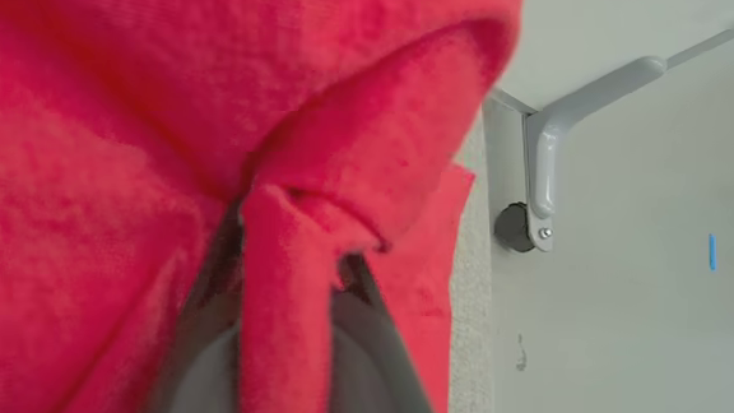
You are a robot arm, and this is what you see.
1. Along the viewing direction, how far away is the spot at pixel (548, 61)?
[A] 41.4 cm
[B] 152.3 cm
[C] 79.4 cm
[C] 79.4 cm
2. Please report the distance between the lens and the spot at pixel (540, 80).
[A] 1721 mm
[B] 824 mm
[B] 824 mm
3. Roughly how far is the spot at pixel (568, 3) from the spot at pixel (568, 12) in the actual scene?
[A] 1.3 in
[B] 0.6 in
[B] 0.6 in
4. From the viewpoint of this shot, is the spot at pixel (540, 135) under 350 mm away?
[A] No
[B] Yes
[A] No
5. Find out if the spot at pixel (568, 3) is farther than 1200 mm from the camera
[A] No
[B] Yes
[A] No
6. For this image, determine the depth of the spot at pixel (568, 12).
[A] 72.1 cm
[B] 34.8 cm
[A] 72.1 cm
